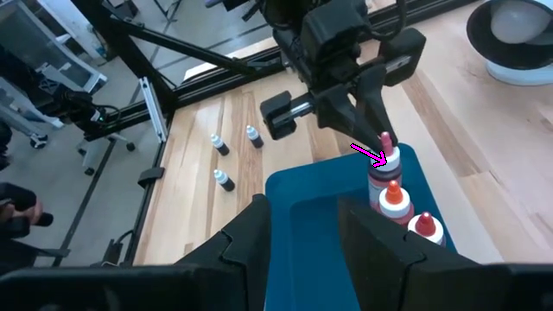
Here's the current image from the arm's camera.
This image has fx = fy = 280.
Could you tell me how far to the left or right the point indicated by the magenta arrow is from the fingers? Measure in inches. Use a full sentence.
In the left-right direction, the point indicated by the magenta arrow is displaced from the claw by 3.6in to the right.
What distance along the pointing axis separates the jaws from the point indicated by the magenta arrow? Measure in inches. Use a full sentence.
The approach depth from the fingertips to the point indicated by the magenta arrow is about 6.1in.
